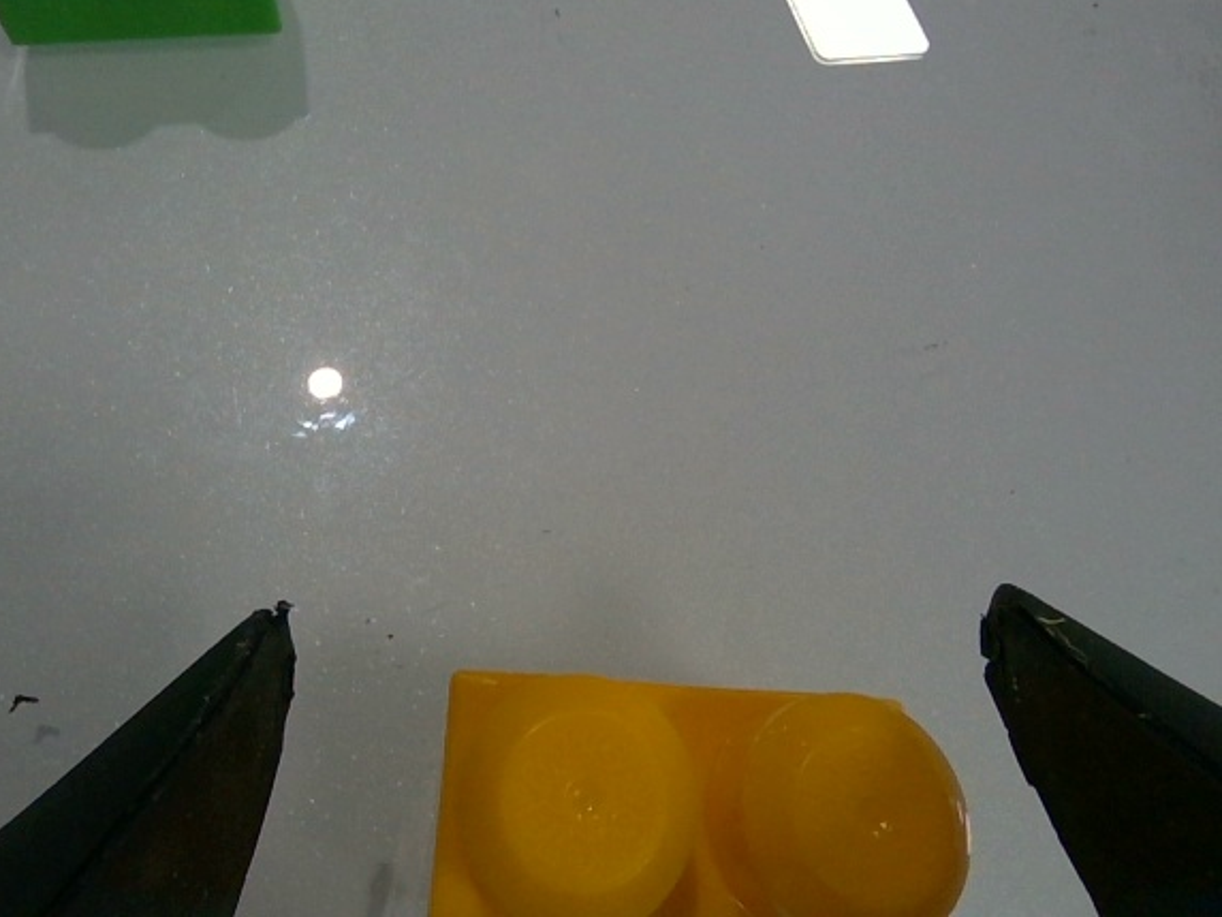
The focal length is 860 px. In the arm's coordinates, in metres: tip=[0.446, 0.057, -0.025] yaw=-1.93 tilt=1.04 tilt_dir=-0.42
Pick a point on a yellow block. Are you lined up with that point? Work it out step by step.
Yellow block: at (706, 800)
Spot straight below the gripper: (549, 694)
Offset right in the picture ≈ 0.012 m
Offset up in the picture ≈ -0.022 m
Picture right, in the arm's axes = (cos(yaw), sin(yaw)) = (cos(-1.93), sin(-1.93)) = (-0.352, -0.936)
Picture up, in the arm's axes = (-sin(yaw), cos(yaw)) = (0.936, -0.352)
Move = offset right * picture right + offset up * picture up = 0.012 * (-0.352, -0.936) + (-0.022) * (0.936, -0.352) = (-0.025, -0.003) m
Goal = tip + move = (0.446, 0.057) + (-0.025, -0.003) = (0.421, 0.054) m
Length of the move = sqrt((-0.025)^2 + (-0.003)^2) = 0.025 m
Lined up (within 0.02 m)? 0.025 >= 0.02, so no
